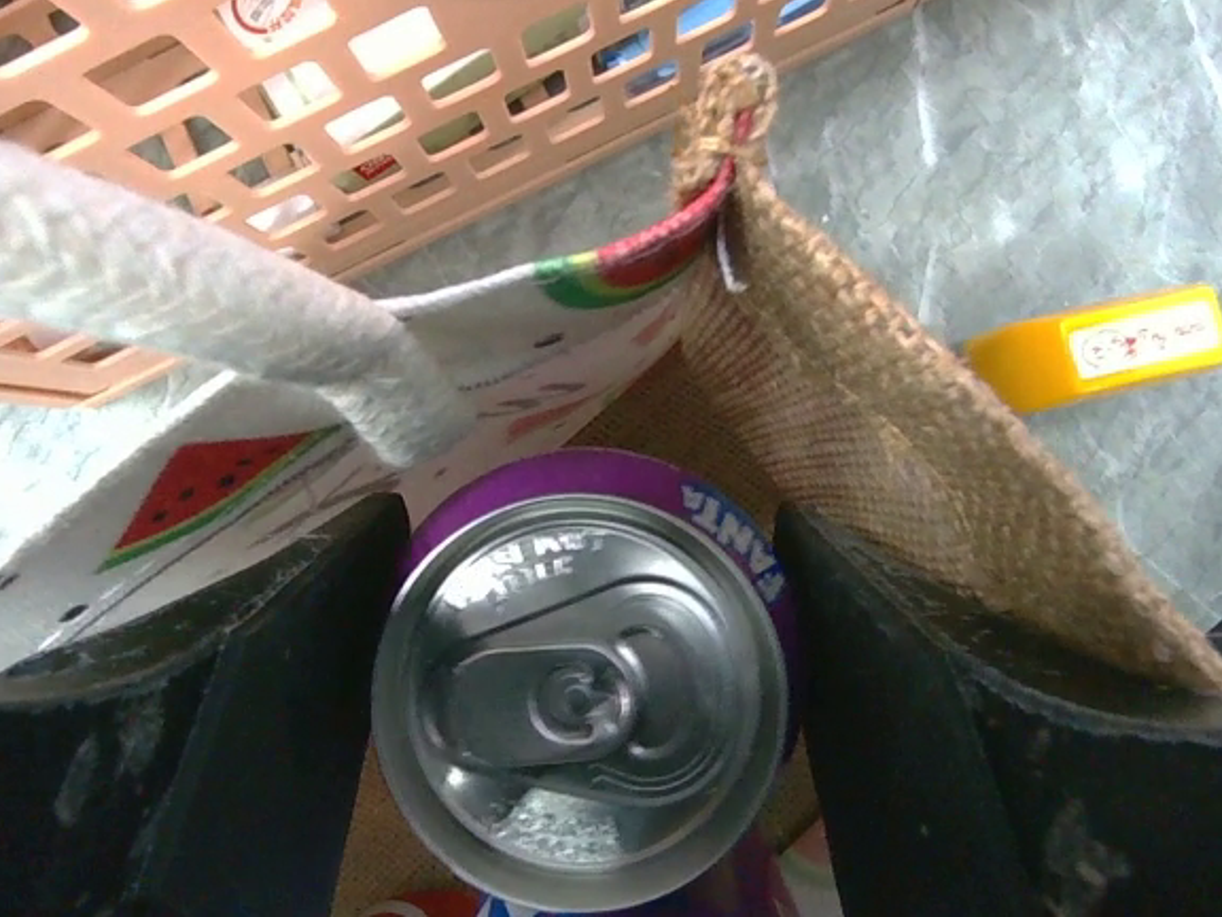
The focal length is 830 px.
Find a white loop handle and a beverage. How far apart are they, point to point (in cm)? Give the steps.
White loop handle: at (30, 238), depth ≈ 4.6 cm
Beverage: at (582, 720), depth ≈ 10.6 cm
Offset in the image plane ≈ 5.7 cm
Depth offset = 10.6 − 4.6 = 6.0 cm
Total distance = √(offset in the image plane² + depth offset²) = √(5.7² + 6.0²) = 8.3 cm
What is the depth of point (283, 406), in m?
0.09
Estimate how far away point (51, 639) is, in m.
0.10
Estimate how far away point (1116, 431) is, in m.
0.22
